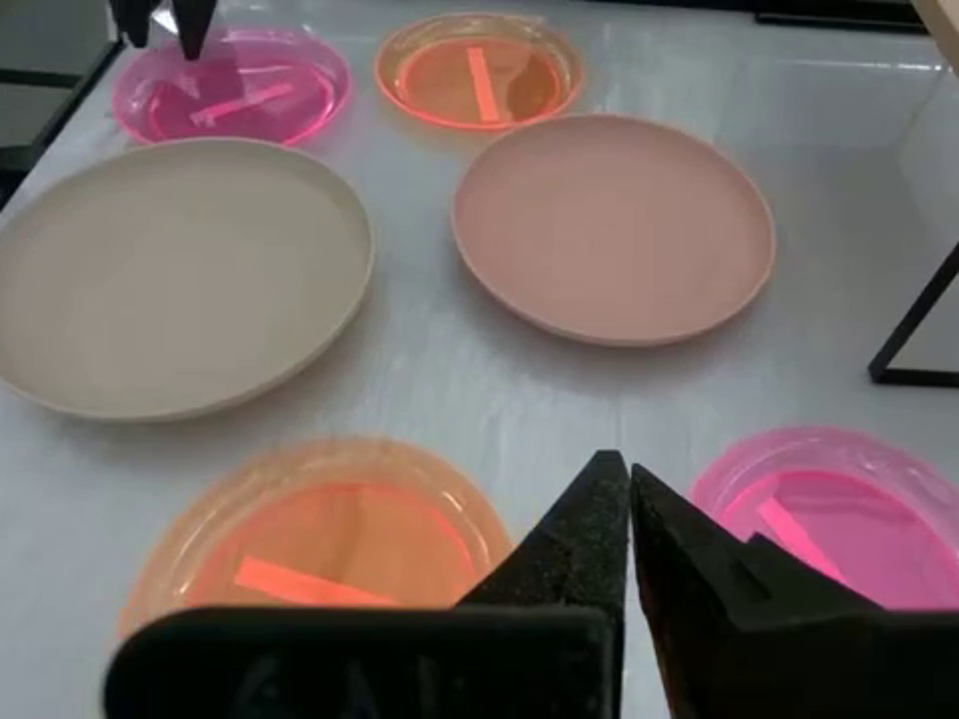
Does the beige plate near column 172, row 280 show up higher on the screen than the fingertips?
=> yes
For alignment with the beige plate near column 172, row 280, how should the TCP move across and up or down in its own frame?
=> 0.220 meters to the left and 0.025 meters down
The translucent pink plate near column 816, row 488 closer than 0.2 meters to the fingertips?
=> no
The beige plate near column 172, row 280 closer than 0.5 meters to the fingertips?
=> yes
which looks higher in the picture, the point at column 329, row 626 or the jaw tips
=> the jaw tips
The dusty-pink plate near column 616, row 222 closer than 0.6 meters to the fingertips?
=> yes
